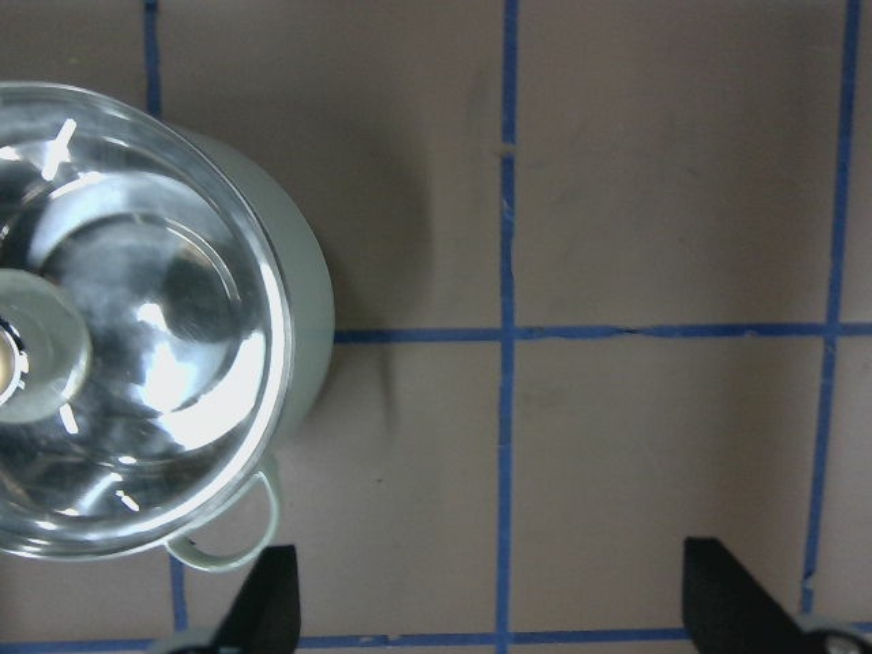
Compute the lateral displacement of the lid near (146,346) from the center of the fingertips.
left by 19.9 centimeters
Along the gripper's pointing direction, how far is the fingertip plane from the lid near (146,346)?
24.7 centimeters
